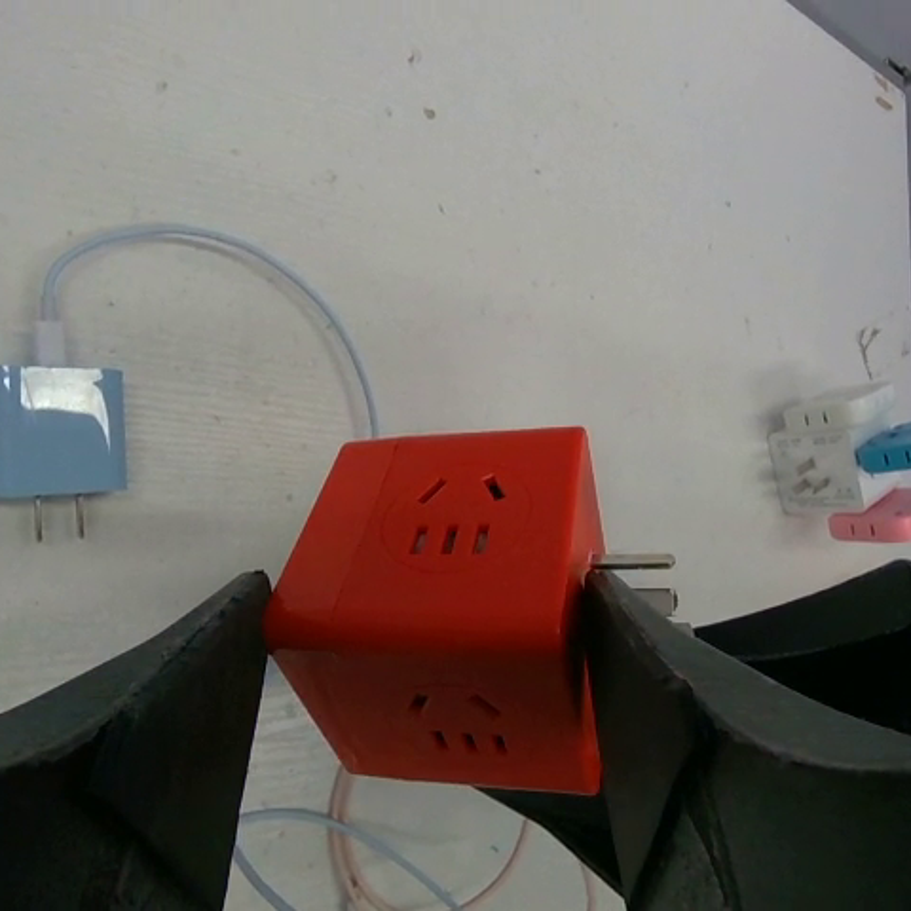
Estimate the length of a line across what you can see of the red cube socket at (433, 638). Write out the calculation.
True size ≈ 7.4 cm
Edges: (432, 781), (435, 438)
Size in the image = sqrt((435 - 432)^2 + (781 - 438)^2) = 343 px
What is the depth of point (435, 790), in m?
0.345
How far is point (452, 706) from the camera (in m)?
0.138
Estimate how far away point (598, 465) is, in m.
0.421
